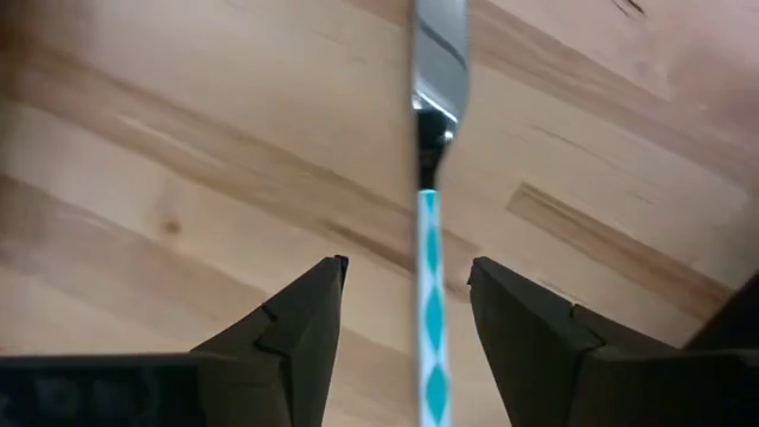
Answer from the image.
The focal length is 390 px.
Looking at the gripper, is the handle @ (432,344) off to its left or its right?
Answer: Going by the photo, right.
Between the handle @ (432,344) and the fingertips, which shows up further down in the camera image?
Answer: In the camera image, the handle @ (432,344) appears further down.
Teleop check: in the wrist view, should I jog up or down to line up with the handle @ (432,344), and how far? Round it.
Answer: Around 5 cm down, I think.
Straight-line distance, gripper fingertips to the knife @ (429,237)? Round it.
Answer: 4 cm in a straight line.
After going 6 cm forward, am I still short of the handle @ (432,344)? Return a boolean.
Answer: False
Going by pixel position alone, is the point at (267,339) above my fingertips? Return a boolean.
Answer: False.
